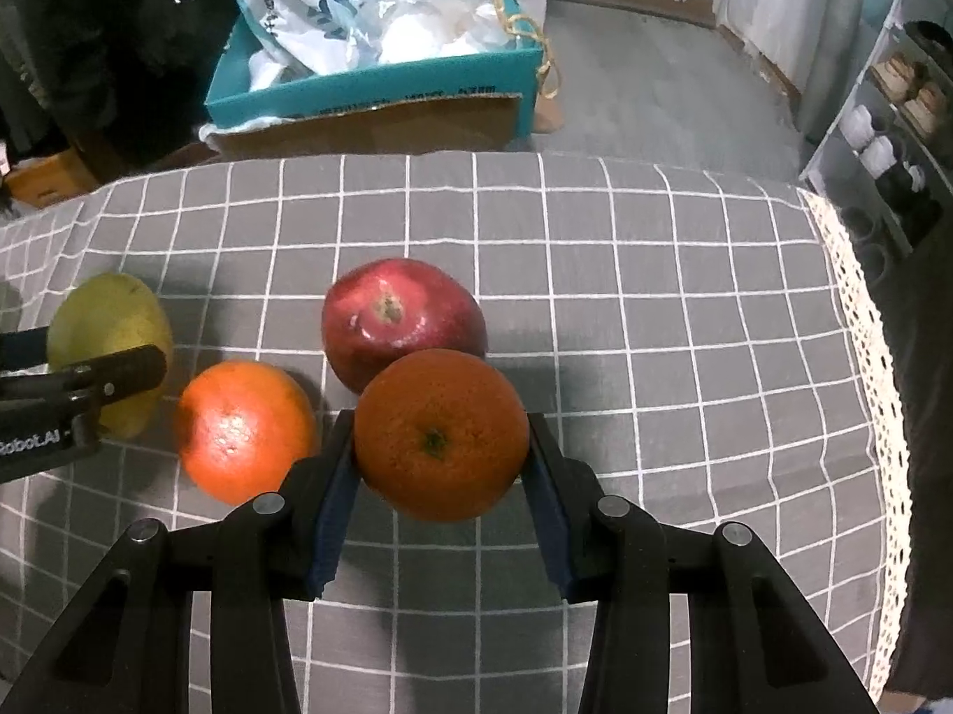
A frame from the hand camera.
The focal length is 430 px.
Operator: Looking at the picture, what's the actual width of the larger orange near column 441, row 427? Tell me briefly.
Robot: Approximately 0.041 m.
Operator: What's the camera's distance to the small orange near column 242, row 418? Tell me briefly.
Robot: Depth: 0.155 m.
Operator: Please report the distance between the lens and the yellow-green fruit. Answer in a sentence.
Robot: I'd say 0.151 m.
